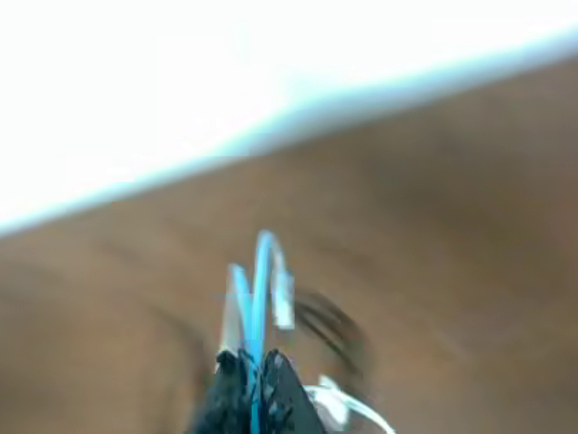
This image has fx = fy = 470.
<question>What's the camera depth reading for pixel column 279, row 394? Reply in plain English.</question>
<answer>Depth: 76 millimeters.</answer>
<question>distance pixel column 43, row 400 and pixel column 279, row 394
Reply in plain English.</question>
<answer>Approximately 581 millimeters.</answer>
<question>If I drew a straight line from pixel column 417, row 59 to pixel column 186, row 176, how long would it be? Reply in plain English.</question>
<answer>That's roughly 326 millimeters.</answer>
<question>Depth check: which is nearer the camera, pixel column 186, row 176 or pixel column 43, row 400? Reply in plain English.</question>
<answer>It's pixel column 43, row 400.</answer>
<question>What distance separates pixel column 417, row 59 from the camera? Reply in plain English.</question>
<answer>Somewhere near 547 millimeters.</answer>
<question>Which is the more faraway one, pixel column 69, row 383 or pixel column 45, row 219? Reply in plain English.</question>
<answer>Farther: pixel column 45, row 219</answer>
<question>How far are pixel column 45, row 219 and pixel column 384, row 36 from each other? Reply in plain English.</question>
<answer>approx 521 millimeters</answer>
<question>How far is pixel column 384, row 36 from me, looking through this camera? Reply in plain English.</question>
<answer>Maybe 508 millimeters.</answer>
